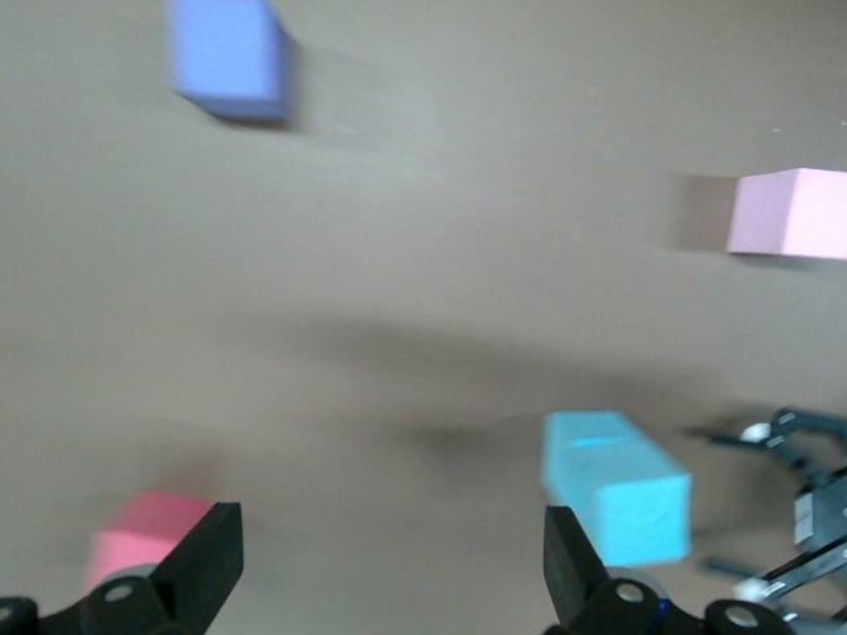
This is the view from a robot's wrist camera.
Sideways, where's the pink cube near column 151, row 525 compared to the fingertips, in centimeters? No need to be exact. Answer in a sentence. Seen from the wrist camera, the pink cube near column 151, row 525 is offset from the fingertips by 20 centimeters left.
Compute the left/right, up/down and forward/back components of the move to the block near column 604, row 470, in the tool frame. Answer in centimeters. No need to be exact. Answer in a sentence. In the tool frame, the offset from the fingertips to the block near column 604, row 470 is 13 centimeters right, 5 centimeters down and 17 centimeters forward.
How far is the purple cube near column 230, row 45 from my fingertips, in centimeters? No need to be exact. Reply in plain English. Straight-line range from the fingertips to the purple cube near column 230, row 45: 30 centimeters.
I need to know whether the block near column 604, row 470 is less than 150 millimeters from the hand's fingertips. No.
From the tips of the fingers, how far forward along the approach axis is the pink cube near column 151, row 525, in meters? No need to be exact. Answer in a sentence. The remaining forward travel before the fingers are even with the pink cube near column 151, row 525 is 0.21 meters.
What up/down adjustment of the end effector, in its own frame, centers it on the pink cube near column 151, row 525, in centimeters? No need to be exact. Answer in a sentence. For the arm to point straight at the pink cube near column 151, row 525, its up/down shift in the gripper's own frame is 11 centimeters down.
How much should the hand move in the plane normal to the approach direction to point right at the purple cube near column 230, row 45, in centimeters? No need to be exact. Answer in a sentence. To line the gripper up with the purple cube near column 230, row 45 in its own frame, it should move 11 centimeters left and 22 centimeters up.
